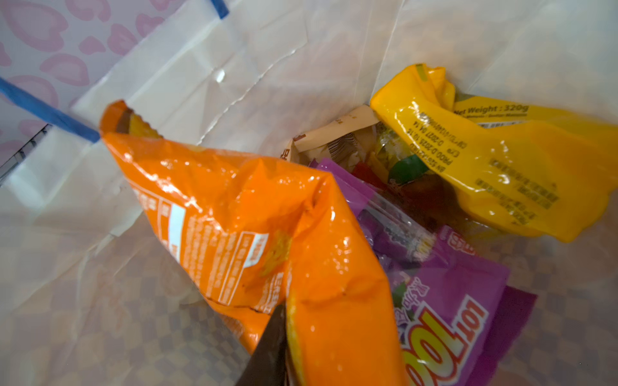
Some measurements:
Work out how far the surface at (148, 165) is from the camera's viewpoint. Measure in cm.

6.2 centimetres.

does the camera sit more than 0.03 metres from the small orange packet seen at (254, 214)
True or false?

True.

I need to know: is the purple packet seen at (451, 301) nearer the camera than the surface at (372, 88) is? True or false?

True.

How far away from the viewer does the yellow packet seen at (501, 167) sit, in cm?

11.4 centimetres.

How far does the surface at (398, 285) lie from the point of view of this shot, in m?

0.138 metres.

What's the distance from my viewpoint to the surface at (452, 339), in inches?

4.5 inches.

